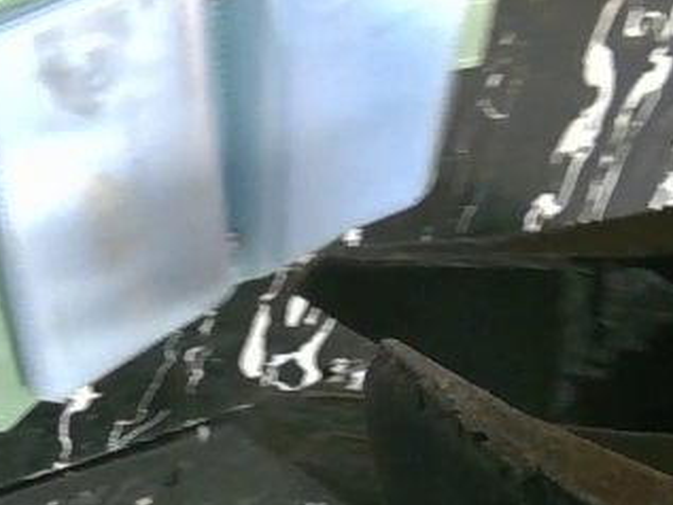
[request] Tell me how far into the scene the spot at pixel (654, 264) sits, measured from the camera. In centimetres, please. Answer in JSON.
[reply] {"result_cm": 18.8}
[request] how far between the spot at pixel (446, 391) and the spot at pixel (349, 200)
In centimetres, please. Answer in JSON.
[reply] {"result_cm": 14.4}
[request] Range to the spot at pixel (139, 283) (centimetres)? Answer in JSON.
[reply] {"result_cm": 21.8}
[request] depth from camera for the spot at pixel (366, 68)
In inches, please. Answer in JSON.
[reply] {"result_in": 9.3}
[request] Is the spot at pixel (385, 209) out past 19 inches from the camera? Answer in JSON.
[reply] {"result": false}
